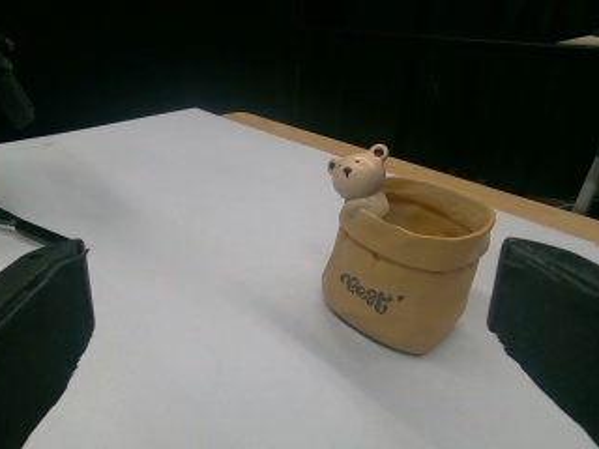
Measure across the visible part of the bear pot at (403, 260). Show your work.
Physical size ≈ 9.8 cm
Edges: (346, 323), (428, 182)
Size in the image = √((428 - 346)² + (323 - 182)²) = 163 px
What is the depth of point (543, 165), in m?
1.754
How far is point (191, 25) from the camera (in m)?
1.152
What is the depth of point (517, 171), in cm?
183.9
